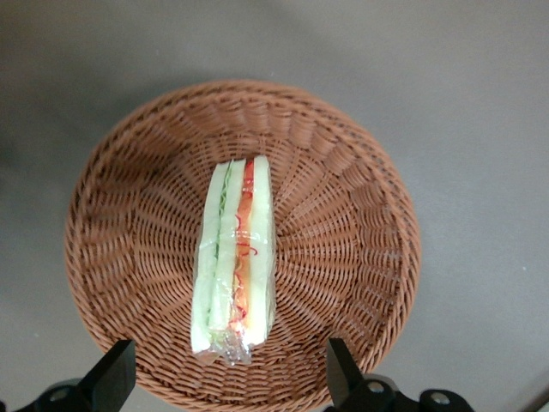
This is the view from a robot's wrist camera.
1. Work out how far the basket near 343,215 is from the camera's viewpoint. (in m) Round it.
0.31 m
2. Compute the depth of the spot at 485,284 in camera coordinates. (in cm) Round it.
33 cm
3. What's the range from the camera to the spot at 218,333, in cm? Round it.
23 cm
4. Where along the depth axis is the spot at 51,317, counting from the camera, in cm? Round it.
34 cm
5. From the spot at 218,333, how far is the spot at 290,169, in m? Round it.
0.15 m
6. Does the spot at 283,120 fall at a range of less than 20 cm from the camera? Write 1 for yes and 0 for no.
0
